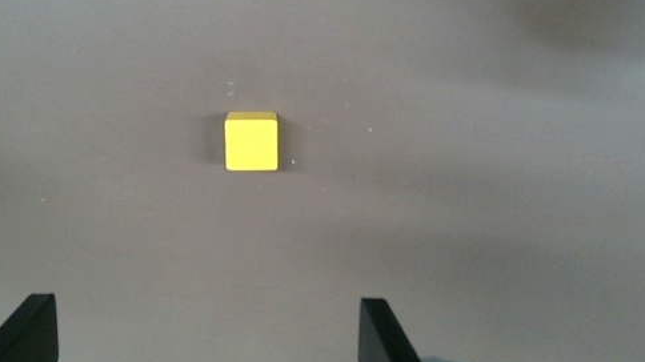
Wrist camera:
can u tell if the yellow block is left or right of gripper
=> right
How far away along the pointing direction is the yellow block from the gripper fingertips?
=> 33.5 cm
